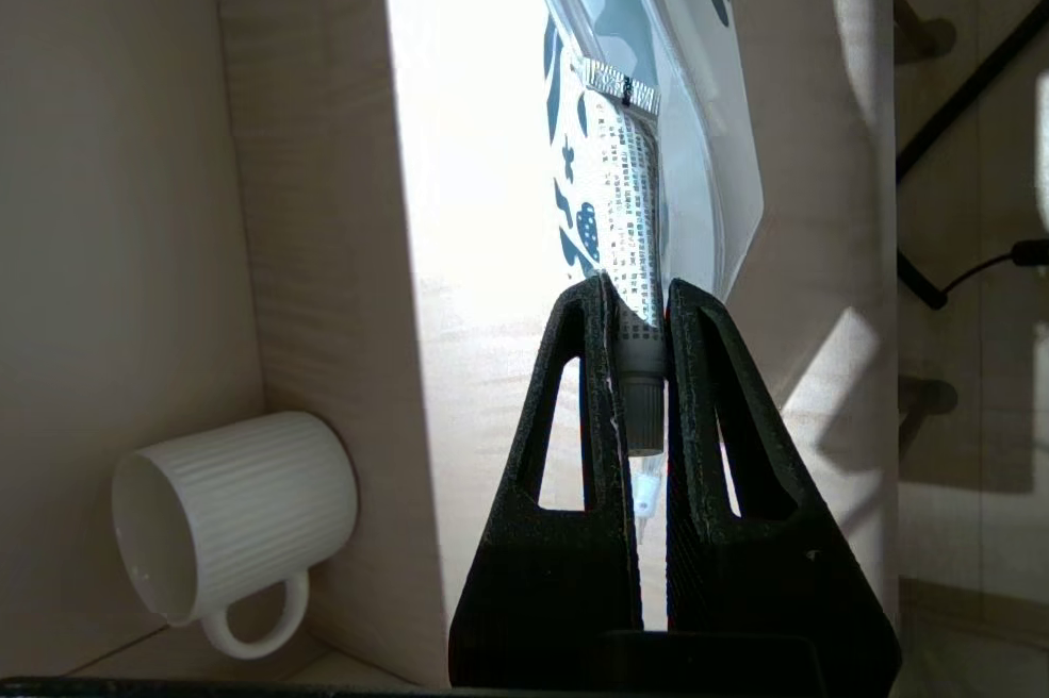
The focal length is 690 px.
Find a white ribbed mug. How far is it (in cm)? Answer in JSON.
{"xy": [238, 494], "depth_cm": 34.3}
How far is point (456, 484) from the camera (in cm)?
35.3
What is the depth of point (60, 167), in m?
0.35
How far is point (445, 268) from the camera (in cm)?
33.5
